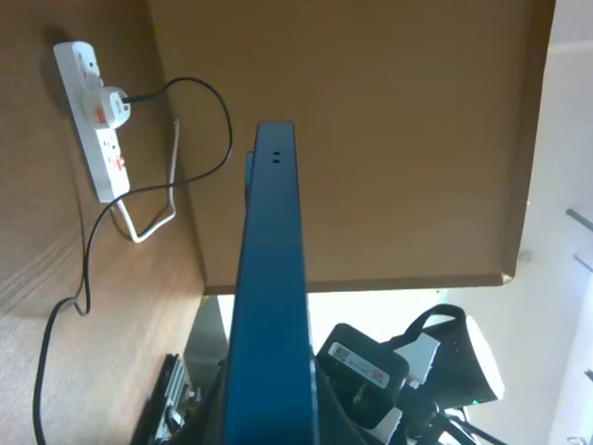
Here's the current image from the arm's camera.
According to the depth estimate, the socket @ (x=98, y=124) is 49.3 centimeters from the camera.
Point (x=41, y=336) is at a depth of 40.1 centimeters.
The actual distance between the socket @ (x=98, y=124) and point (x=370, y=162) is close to 59.9 centimeters.
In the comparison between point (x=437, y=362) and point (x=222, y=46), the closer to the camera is point (x=437, y=362).
